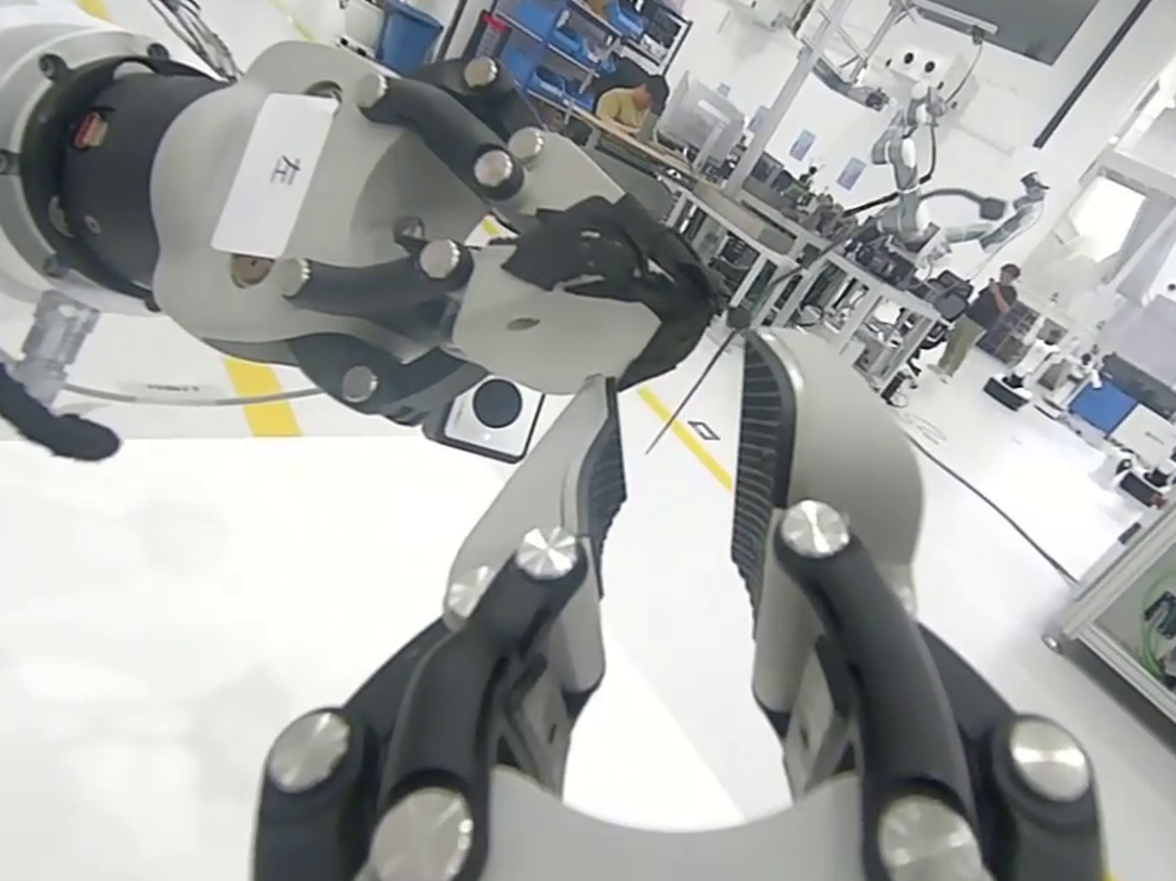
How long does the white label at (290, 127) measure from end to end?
About 3.8cm.

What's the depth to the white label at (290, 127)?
About 14.4cm.

